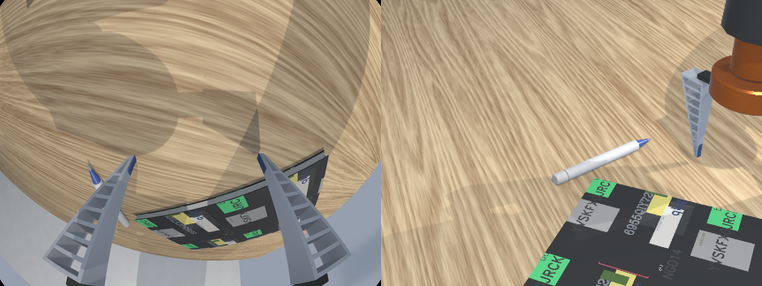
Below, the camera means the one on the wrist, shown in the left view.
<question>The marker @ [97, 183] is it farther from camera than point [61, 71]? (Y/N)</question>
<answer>Y</answer>
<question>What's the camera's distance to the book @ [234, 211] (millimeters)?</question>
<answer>147 millimeters</answer>
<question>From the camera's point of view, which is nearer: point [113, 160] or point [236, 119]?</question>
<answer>point [236, 119]</answer>
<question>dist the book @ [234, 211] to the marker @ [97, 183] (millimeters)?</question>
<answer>154 millimeters</answer>
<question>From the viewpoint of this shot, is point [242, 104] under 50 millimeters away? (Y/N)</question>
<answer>N</answer>
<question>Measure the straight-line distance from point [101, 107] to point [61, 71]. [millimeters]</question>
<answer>51 millimeters</answer>
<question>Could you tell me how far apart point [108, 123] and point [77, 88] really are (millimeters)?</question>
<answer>39 millimeters</answer>
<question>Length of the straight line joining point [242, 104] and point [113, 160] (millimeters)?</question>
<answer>118 millimeters</answer>
